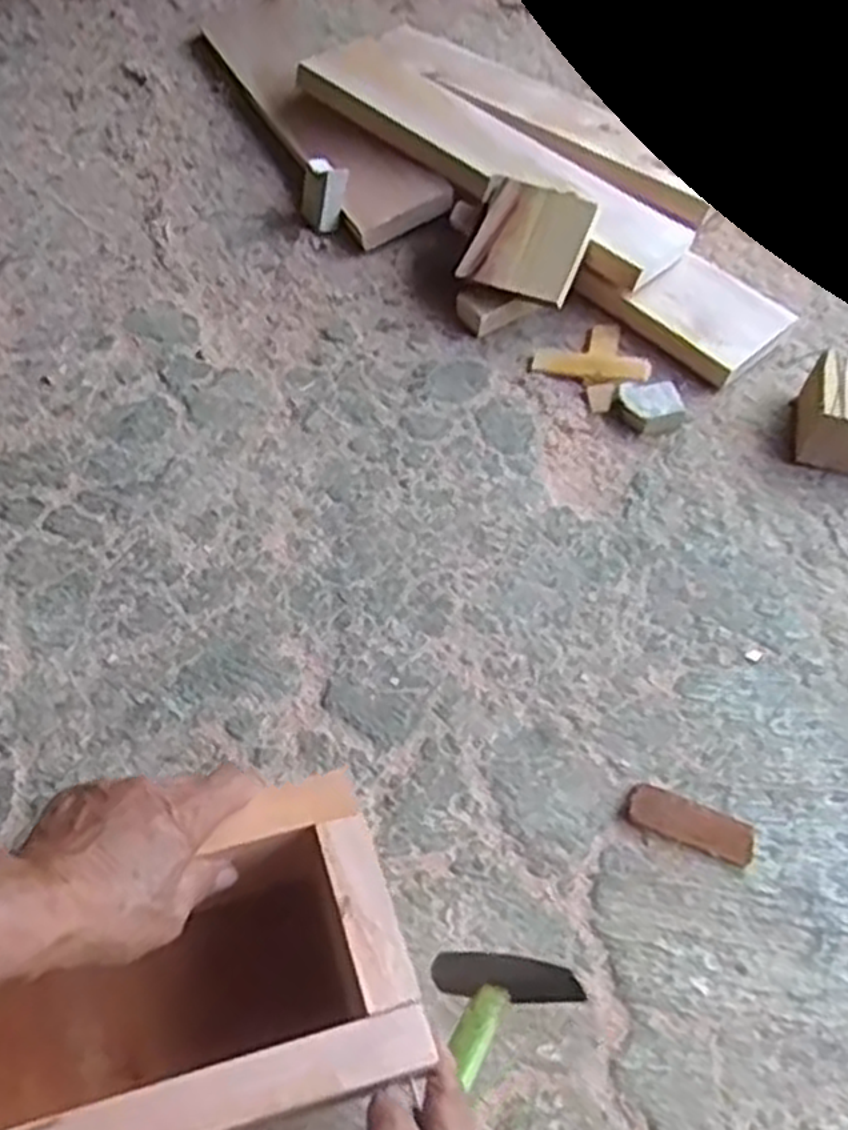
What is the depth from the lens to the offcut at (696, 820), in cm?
69.2
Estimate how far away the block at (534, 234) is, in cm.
95.3
